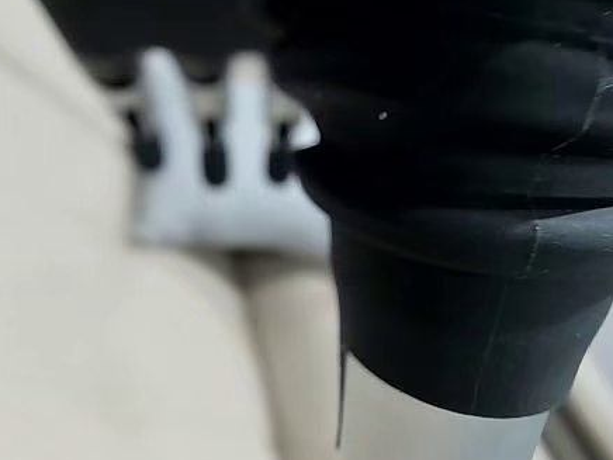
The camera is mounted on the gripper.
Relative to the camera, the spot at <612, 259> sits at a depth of 82 millimeters.
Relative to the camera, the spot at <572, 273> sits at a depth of 81 millimeters.
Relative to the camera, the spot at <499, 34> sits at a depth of 70 millimeters.
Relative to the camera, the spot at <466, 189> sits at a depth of 78 millimeters.
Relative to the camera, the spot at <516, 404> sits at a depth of 112 millimeters.
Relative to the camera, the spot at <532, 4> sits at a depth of 69 millimeters.
